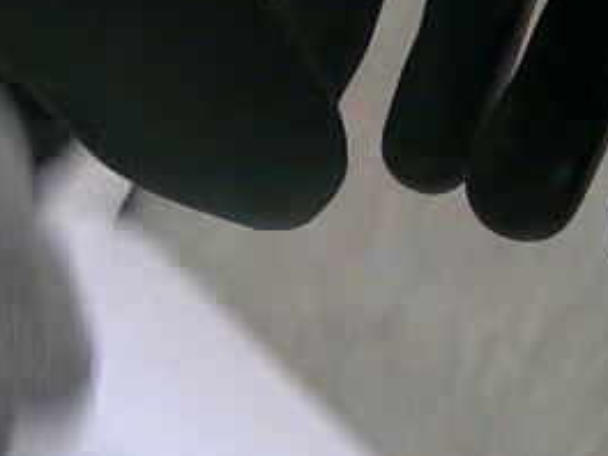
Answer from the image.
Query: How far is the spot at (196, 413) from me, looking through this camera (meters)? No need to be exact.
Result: 0.72
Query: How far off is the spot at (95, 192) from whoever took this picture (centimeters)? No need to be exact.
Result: 99
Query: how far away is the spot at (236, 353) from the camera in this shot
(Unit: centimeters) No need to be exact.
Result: 85
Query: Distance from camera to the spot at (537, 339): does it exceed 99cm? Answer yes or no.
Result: no
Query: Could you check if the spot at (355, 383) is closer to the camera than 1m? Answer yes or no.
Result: yes
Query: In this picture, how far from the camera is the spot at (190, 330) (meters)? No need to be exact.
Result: 0.85
